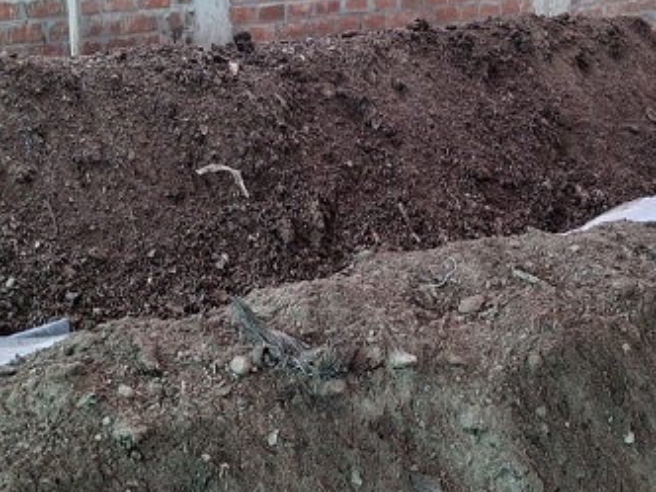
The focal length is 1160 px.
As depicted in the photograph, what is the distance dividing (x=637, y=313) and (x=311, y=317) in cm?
70

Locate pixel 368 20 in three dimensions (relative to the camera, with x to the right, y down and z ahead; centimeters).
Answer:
(21, -116, 594)

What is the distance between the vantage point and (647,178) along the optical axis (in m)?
4.93

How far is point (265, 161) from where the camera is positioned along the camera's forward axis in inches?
164

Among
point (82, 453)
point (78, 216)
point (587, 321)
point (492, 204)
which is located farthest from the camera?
point (492, 204)

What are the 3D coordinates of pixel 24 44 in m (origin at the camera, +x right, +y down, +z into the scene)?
(-1.23, -0.83, 4.82)

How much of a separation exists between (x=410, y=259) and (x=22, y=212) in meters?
1.50

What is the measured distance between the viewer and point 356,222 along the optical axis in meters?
4.19

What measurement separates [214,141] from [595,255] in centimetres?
176

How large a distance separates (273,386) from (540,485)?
512mm

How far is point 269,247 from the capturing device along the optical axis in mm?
3952

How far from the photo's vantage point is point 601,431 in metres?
2.24

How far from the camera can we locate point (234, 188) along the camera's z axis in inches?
159

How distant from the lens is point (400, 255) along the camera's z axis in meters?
2.88

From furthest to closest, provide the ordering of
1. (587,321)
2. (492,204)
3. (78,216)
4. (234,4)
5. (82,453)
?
1. (234,4)
2. (492,204)
3. (78,216)
4. (587,321)
5. (82,453)

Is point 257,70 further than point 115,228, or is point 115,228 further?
point 257,70

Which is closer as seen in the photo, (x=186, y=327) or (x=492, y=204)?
(x=186, y=327)

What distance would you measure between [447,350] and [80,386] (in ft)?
2.25

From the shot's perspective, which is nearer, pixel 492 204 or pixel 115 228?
pixel 115 228

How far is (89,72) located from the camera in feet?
13.8

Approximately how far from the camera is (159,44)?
17.0 ft

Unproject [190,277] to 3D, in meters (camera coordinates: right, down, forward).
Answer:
(-0.43, 0.10, 3.79)

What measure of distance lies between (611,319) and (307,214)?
1812mm
